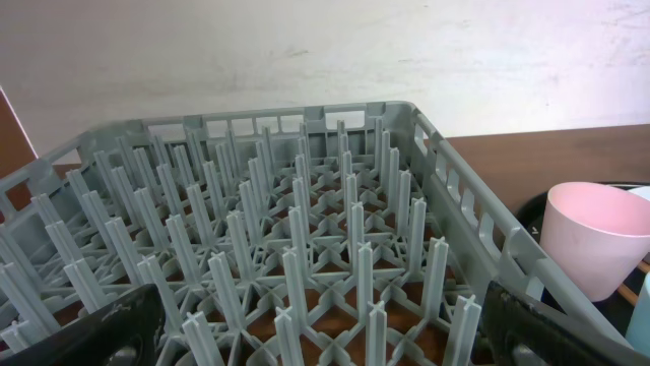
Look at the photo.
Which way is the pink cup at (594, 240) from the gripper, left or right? Right.
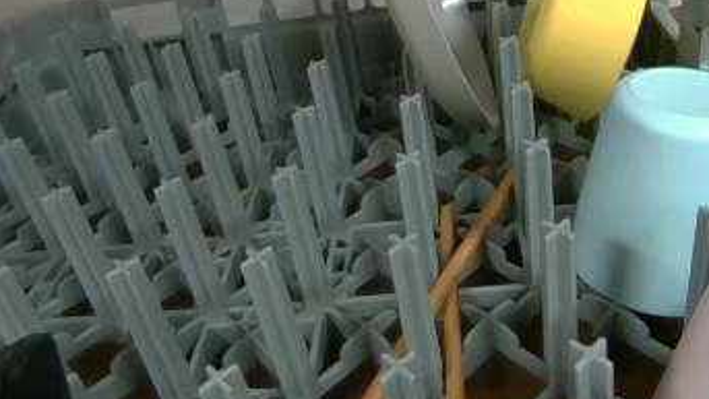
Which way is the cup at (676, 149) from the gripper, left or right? Right.
